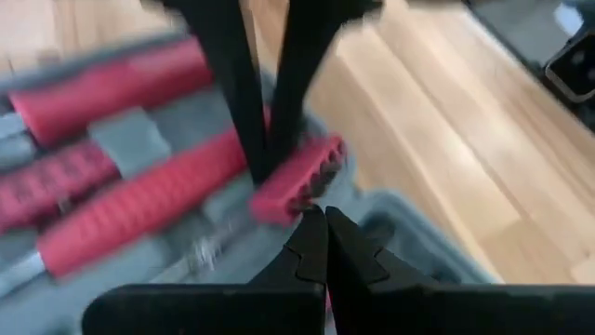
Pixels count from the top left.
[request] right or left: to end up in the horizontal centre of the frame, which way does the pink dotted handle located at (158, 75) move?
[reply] right
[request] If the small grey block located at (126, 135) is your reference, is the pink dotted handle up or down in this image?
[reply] up
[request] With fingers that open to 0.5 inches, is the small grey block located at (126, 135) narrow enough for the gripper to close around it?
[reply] No
